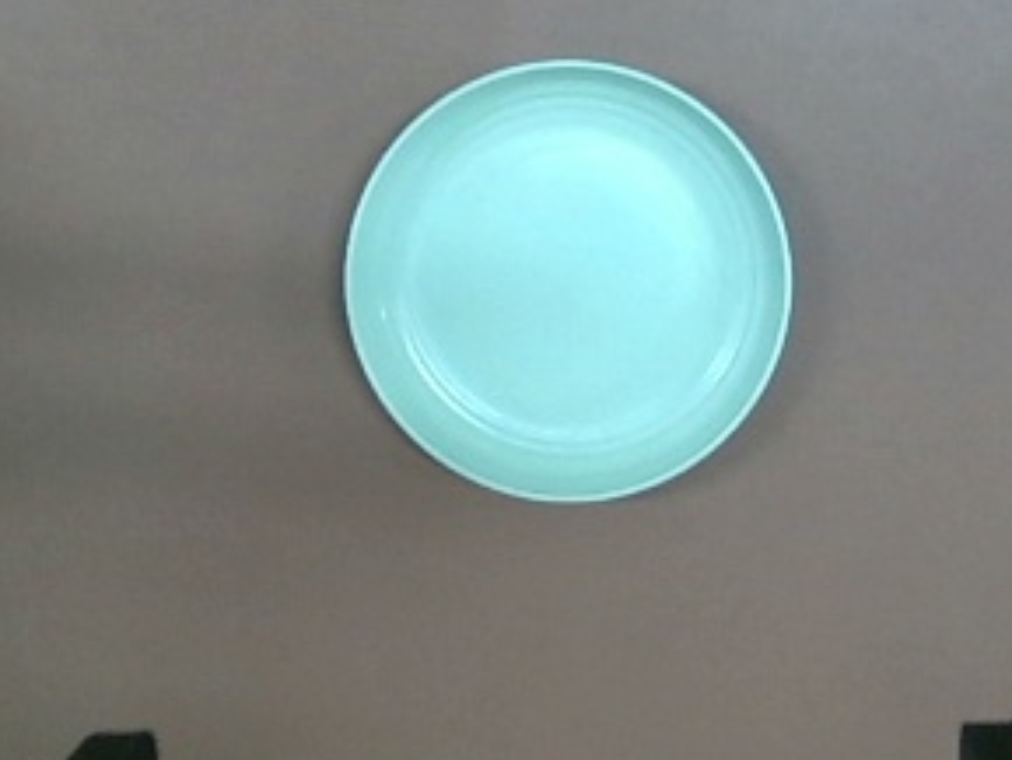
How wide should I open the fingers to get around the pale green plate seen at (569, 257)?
19.5 cm.

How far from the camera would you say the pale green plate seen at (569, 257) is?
61.0 cm.

